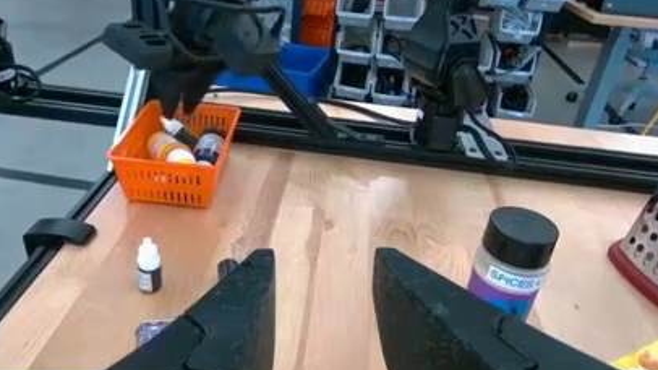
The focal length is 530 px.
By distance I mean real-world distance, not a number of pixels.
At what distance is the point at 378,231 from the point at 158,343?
0.48 metres

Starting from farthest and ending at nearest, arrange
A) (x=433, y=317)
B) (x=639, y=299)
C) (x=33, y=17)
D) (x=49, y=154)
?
(x=33, y=17) → (x=49, y=154) → (x=639, y=299) → (x=433, y=317)

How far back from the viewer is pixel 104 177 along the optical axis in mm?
562

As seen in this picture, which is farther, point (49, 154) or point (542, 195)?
point (49, 154)

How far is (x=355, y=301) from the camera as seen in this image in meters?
0.45

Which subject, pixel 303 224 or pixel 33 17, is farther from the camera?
pixel 33 17

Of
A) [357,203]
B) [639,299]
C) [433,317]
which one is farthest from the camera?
[357,203]

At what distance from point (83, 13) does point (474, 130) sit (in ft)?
13.29

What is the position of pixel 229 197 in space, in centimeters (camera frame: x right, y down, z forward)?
(-10.9, 1.3, 56.1)

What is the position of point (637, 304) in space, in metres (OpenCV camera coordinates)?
(0.267, 0.104, 0.488)

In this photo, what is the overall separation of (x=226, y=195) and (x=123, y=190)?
108 mm

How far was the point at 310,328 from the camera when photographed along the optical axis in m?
0.41

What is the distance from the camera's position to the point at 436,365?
0.251 ft

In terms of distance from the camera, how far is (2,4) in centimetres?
391.9

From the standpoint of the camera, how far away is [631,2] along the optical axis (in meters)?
1.92

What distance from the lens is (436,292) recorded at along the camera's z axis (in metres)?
0.09

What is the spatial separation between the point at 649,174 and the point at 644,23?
152.0 centimetres

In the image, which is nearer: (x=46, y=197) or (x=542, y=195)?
(x=542, y=195)

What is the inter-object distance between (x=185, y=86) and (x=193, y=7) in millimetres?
90

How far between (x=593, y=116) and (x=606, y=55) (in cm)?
29.8

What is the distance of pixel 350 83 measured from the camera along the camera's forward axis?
240.9 centimetres

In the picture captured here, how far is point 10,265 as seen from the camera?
1.62 m

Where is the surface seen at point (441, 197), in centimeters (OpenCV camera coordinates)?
(12.5, 1.4, 61.0)
